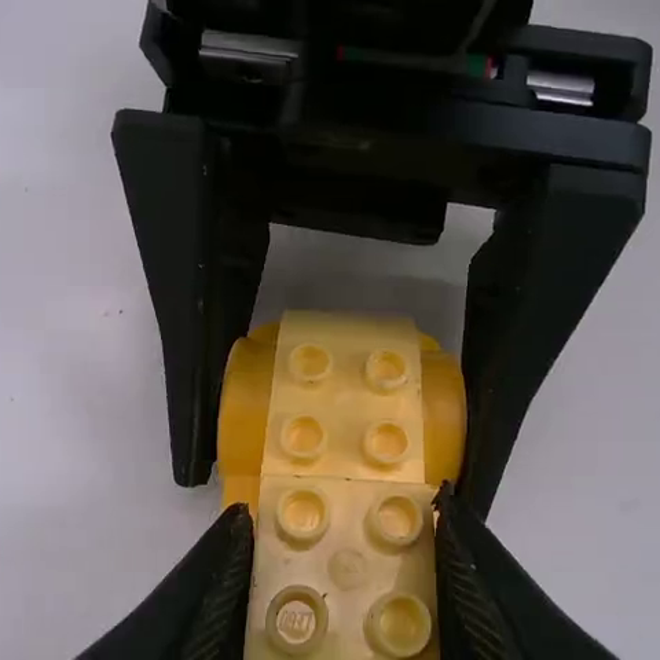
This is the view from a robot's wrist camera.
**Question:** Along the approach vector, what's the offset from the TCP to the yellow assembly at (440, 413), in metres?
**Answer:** About 0.022 metres.

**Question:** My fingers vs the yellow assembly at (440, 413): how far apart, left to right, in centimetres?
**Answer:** 2.0 centimetres right.

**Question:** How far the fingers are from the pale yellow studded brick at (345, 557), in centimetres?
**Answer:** About 0.5 centimetres.

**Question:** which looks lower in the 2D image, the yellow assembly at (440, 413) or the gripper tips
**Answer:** The gripper tips.

